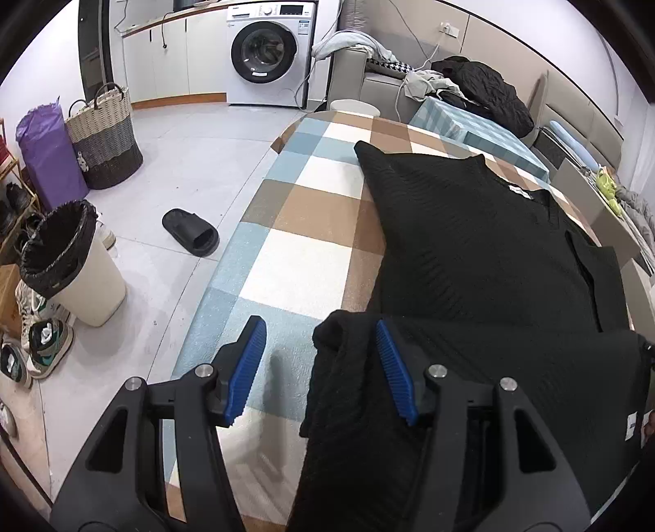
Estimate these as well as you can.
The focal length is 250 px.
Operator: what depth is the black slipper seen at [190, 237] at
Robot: roughly 701 millimeters
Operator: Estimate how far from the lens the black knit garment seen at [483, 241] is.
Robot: roughly 200 millimeters
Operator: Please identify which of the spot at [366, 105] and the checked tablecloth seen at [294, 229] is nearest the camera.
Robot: the checked tablecloth seen at [294, 229]
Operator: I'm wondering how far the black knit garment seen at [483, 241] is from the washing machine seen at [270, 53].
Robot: roughly 1814 millimeters
